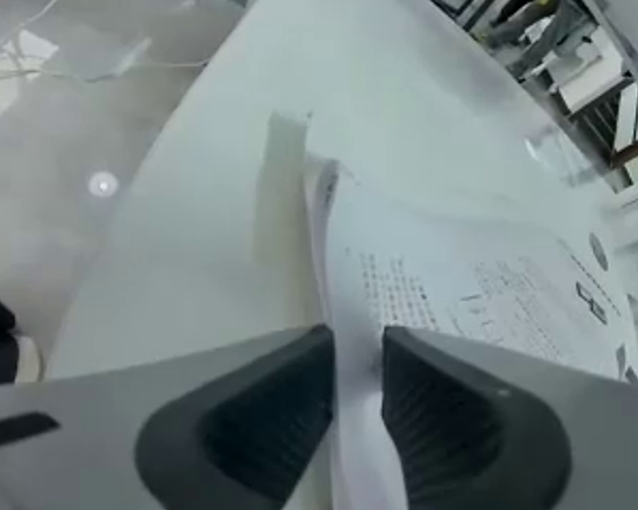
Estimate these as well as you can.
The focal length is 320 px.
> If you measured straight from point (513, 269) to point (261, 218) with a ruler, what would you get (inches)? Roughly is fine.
approx 7 inches
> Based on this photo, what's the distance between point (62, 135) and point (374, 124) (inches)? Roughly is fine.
Roughly 26 inches in a straight line.
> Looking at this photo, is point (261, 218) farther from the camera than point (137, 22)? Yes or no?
No
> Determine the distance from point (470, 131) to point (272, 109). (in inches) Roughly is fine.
roughly 8 inches
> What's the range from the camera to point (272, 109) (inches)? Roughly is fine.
Roughly 6 inches.
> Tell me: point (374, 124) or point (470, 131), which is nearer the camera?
Point (374, 124), I think.
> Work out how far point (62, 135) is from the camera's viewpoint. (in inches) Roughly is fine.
Approximately 21 inches.
